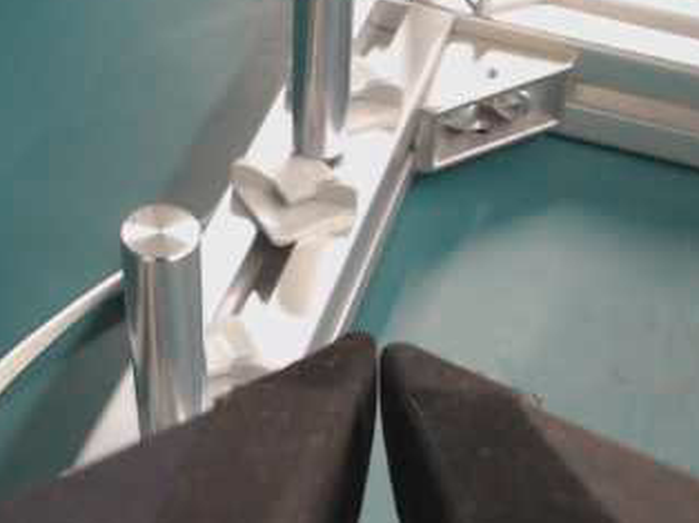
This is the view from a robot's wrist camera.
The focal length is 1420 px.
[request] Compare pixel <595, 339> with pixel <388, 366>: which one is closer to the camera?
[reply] Pixel <388, 366>
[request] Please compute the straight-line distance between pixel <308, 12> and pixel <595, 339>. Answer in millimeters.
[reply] Around 101 millimeters
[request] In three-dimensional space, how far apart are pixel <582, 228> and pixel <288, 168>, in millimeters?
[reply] Around 84 millimeters
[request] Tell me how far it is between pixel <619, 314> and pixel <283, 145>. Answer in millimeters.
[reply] Around 87 millimeters
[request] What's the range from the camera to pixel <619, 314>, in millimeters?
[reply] Around 326 millimeters
